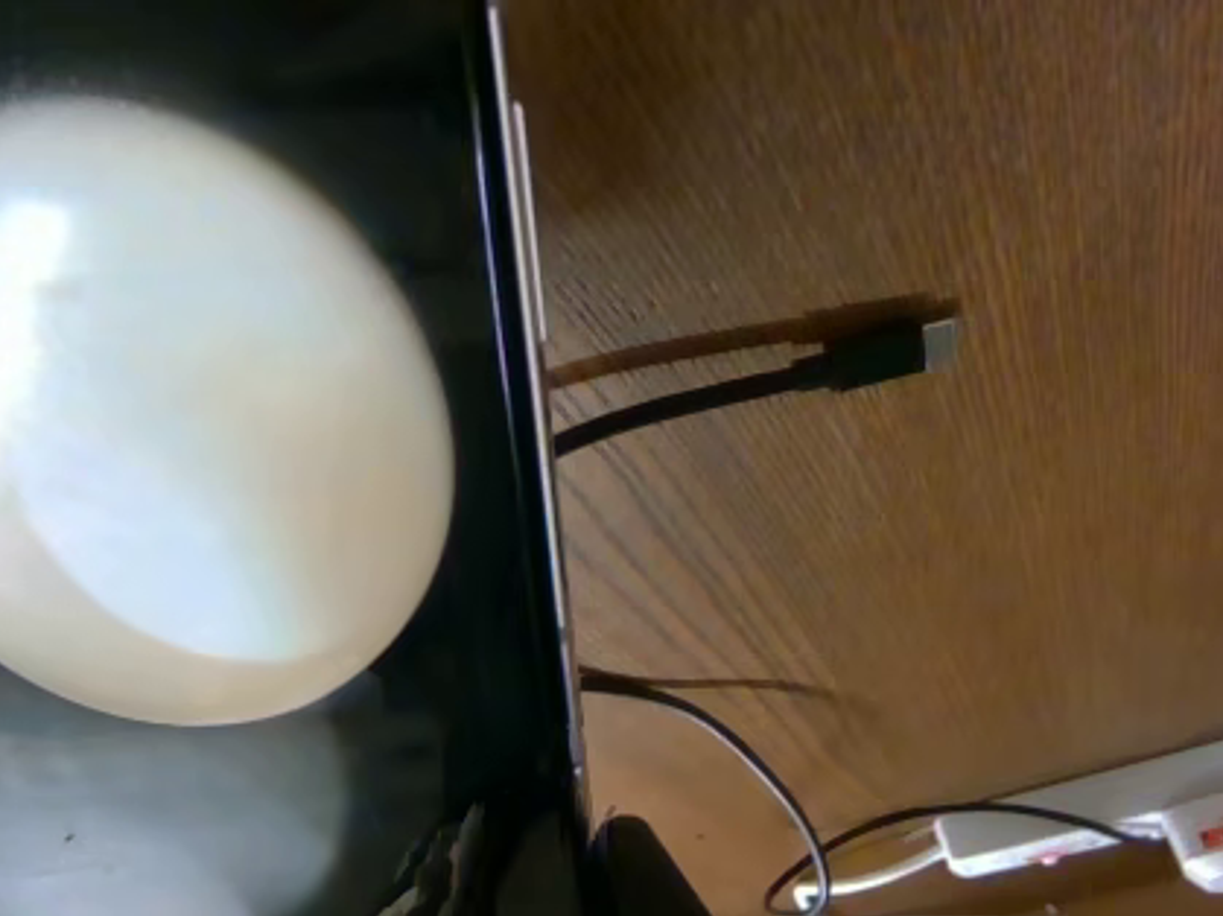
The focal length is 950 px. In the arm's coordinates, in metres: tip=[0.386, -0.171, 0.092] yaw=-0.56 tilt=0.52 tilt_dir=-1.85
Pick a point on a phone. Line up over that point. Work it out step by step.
Phone: at (351, 829)
Going straight down, the gripper lands at: (546, 862)
Gap right in the picture ≈ -0.020 m
Gap up in the picture ≈ -0.001 m
Picture right, in the arm's axes = (cos(yaw), sin(yaw)) = (cos(-0.56), sin(-0.56)) = (0.847, -0.531)
Picture up, in the arm's axes = (-sin(yaw), cos(yaw)) = (0.531, 0.847)
Move = gap right × picture right + gap up × picture up = -0.020 × (0.847, -0.531) + (-0.001) × (0.531, 0.847) = (-0.017, 0.010) m
New position = tip + move = (0.386, -0.171) + (-0.017, 0.010) = (0.369, -0.161) m
Distance to move = √((-0.017)² + 0.010²) = 0.01972 m
Lined up before moving (within 0.02 m)? 0.01972 < 0.02, so yes
